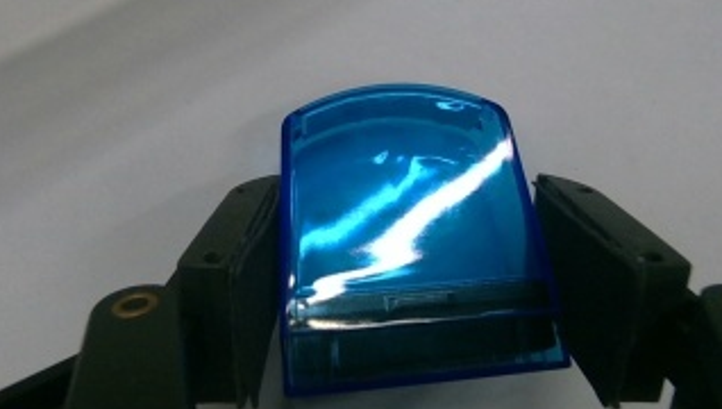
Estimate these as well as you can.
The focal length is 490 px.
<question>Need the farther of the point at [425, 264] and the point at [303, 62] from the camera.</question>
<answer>the point at [303, 62]</answer>
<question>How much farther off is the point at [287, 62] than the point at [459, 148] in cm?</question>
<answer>3.6 cm</answer>
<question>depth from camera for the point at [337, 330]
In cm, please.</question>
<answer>7.7 cm</answer>
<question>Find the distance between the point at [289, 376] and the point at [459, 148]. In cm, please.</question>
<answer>4.7 cm</answer>
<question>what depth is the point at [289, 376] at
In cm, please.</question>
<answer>7.6 cm</answer>
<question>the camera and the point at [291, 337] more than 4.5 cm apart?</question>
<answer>yes</answer>
